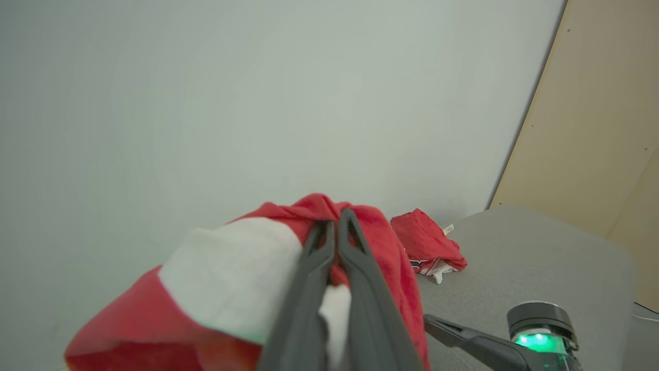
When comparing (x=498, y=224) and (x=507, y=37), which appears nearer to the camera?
(x=498, y=224)

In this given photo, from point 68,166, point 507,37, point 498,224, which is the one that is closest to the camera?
point 68,166

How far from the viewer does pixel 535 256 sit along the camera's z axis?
0.719 metres

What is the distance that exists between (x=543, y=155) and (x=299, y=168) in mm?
1369

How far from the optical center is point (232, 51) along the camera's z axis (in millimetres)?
519

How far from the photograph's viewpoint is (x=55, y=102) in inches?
15.52

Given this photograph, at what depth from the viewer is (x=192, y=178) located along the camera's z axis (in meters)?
0.570

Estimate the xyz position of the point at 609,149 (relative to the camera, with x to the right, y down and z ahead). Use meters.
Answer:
(1.286, -0.218, 1.087)

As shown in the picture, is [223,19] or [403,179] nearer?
[223,19]

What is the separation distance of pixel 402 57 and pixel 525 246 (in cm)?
70.6

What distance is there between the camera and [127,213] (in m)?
0.520

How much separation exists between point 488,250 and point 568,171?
3.126ft

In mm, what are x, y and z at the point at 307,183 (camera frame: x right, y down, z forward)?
(-67, -40, 763)

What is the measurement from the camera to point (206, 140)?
0.557 m

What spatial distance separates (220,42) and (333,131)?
35.8 cm

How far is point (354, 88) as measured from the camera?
0.726 meters

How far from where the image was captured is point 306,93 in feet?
2.130

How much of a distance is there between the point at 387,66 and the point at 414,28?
149mm

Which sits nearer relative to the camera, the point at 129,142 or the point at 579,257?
the point at 129,142

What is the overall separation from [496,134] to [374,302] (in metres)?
1.623

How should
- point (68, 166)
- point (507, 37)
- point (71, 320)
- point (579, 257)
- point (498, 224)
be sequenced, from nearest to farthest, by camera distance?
1. point (68, 166)
2. point (71, 320)
3. point (579, 257)
4. point (498, 224)
5. point (507, 37)

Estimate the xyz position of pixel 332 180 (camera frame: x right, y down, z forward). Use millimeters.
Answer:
(9, -53, 815)

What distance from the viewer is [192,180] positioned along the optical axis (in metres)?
0.571
